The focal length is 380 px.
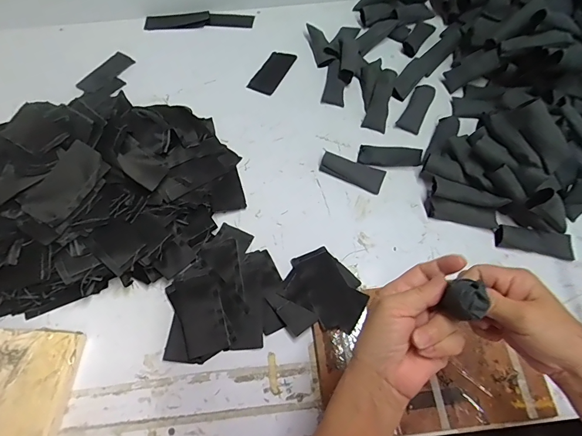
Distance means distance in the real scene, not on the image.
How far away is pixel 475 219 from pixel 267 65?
0.48m

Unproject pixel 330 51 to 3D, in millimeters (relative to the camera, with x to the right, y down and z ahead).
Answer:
(77, -325, 751)

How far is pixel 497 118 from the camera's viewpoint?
0.56 metres

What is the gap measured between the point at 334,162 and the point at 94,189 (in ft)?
1.19

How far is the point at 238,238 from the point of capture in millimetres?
585

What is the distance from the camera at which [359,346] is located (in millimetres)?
302

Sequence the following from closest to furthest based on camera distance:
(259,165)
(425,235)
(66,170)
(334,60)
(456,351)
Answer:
(456,351), (66,170), (425,235), (259,165), (334,60)

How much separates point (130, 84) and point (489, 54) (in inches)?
26.19

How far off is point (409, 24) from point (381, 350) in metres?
0.74

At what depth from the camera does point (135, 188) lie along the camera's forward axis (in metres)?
0.56

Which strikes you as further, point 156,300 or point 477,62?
point 477,62

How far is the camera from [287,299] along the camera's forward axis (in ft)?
1.73

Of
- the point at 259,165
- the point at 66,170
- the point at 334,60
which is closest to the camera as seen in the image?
the point at 66,170

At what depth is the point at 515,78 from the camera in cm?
65.2

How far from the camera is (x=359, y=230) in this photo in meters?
0.59

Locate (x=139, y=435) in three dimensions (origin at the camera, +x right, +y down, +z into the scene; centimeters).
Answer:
(-18.1, 26.1, 46.0)

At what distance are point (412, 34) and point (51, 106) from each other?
683 mm

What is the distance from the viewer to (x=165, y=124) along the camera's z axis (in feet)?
2.04

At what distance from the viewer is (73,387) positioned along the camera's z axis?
1.603ft

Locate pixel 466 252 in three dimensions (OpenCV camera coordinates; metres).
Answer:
(0.264, 0.052, 0.577)

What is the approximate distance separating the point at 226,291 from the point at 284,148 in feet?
0.89

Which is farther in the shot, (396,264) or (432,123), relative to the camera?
(432,123)
